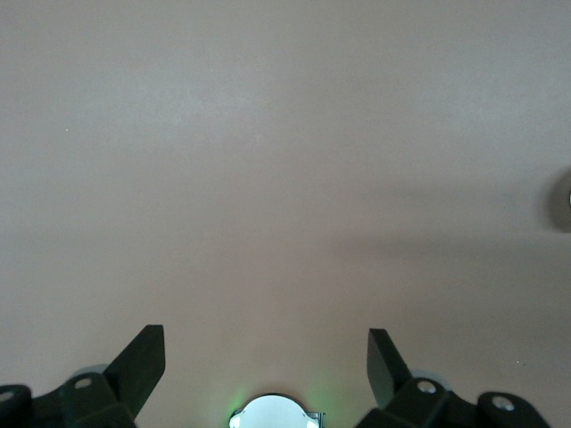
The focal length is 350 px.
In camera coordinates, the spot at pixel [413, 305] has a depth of 64.9 centimetres.
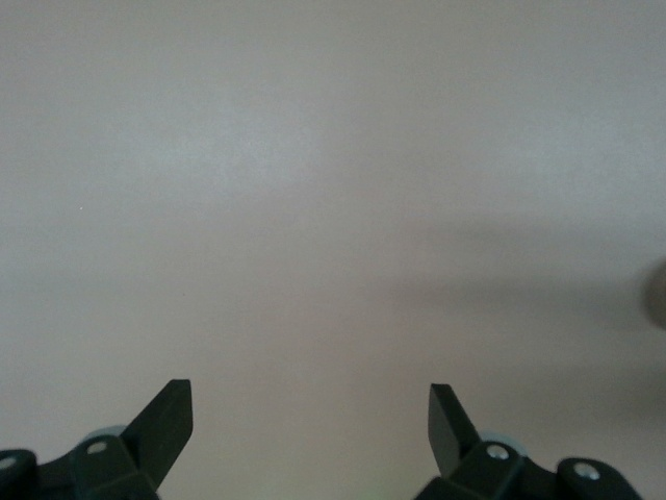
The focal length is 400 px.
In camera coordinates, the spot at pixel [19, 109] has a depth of 59.7 centimetres.
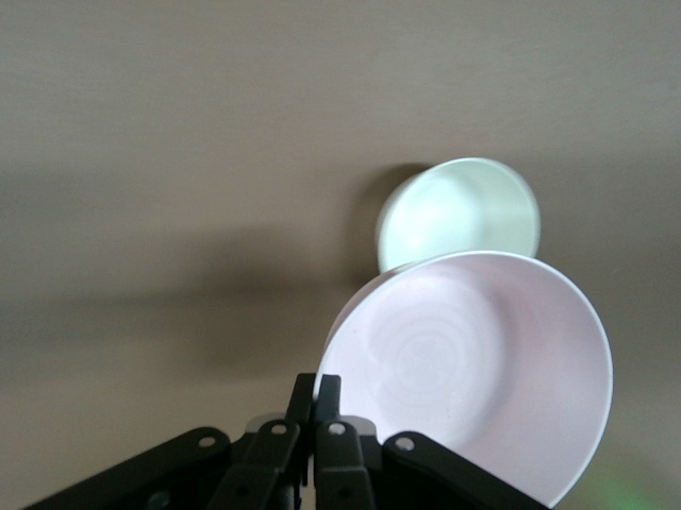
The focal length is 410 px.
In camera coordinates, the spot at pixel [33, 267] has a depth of 26.7 centimetres.
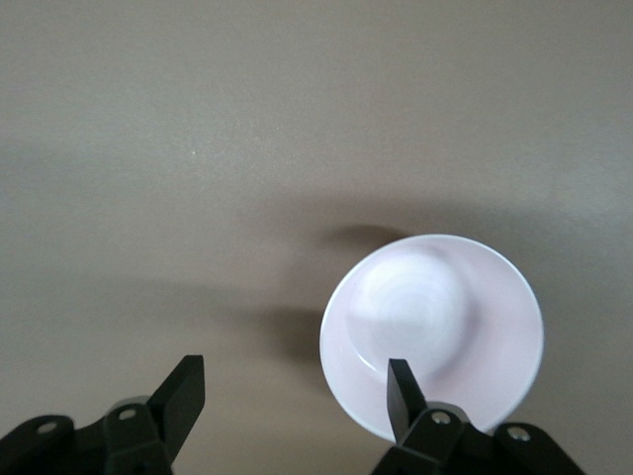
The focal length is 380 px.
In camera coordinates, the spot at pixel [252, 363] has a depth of 24.6 centimetres.
